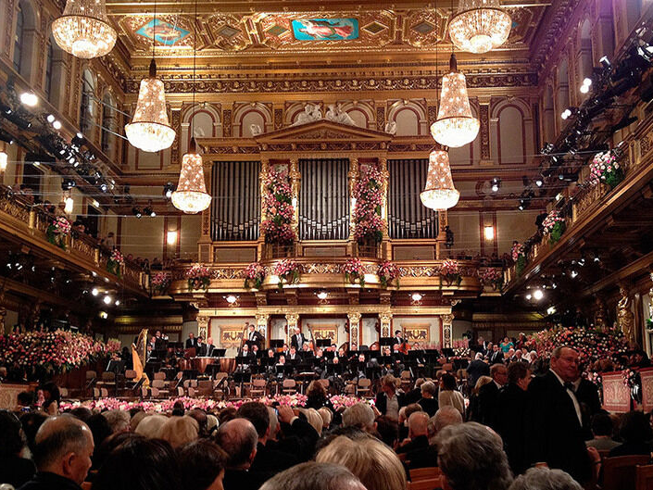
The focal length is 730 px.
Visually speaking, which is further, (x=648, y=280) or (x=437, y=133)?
(x=648, y=280)

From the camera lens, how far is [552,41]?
22618 mm

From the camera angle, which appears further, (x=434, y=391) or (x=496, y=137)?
(x=496, y=137)

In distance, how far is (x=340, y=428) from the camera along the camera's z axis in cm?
354

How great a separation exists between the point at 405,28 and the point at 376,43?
1.40 meters

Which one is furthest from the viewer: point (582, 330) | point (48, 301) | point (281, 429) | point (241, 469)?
point (48, 301)

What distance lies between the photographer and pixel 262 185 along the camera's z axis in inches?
906

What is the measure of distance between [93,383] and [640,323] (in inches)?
475

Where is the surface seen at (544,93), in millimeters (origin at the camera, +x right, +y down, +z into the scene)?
(7243, -5055, 24035)

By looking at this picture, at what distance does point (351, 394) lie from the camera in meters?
15.2

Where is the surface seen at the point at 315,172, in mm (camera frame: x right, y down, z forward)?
(-350, -2296, 23179)

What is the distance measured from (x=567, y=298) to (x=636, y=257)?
5360 millimetres

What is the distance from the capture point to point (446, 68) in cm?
2339

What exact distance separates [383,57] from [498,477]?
76.2ft

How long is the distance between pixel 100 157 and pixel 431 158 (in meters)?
15.3

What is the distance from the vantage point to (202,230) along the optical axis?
23322 millimetres

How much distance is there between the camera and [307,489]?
1.39 metres

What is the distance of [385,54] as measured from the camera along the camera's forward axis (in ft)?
82.0

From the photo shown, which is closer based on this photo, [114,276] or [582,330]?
[582,330]

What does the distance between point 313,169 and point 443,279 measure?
549 centimetres

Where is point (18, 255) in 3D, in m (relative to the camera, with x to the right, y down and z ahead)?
(-6.64, 0.22, 15.92)

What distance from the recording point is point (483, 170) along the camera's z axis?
80.1 ft

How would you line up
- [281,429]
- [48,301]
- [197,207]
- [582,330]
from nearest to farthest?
[281,429]
[197,207]
[582,330]
[48,301]
